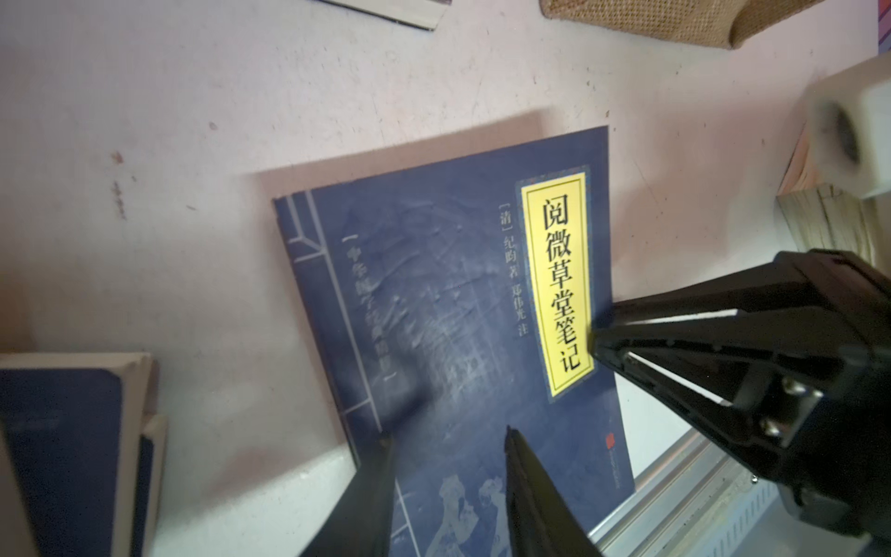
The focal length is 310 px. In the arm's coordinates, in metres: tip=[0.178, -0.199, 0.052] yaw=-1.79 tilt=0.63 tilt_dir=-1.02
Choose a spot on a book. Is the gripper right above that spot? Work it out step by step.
Book: pixel (450, 260)
Going straight down, the gripper lands at: (413, 410)
Error right in the image ≈ 0.012 m
Error up in the image ≈ 0.055 m
Image right, in the arm's axes = (cos(yaw), sin(yaw)) = (cos(-1.79), sin(-1.79)) = (-0.217, -0.976)
Image up, in the arm's axes = (-sin(yaw), cos(yaw)) = (0.976, -0.217)
Move = error right × image right + error up × image up = 0.012 × (-0.217, -0.976) + 0.055 × (0.976, -0.217) = (0.051, -0.024) m
Goal = tip + move = (0.178, -0.199) + (0.051, -0.024) = (0.229, -0.223) m
Distance to move = √(0.051² + (-0.024)²) = 0.056 m
Lined up (within 0.02 m)? 0.056 ≥ 0.02, so no
